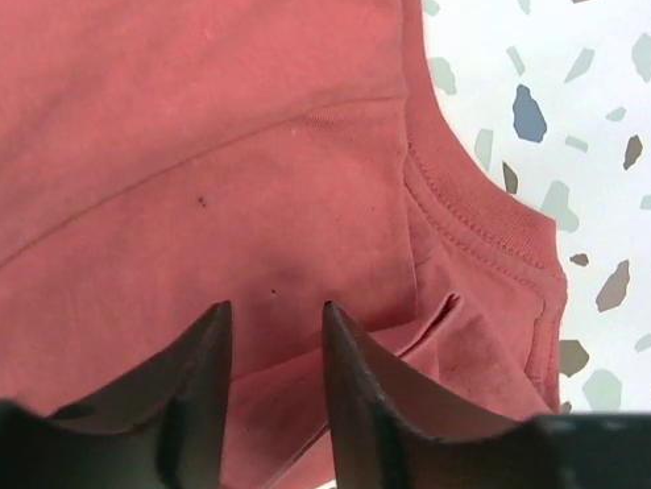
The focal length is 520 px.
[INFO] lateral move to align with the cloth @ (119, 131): 4.6 centimeters left
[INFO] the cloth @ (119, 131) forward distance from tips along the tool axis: 4.2 centimeters
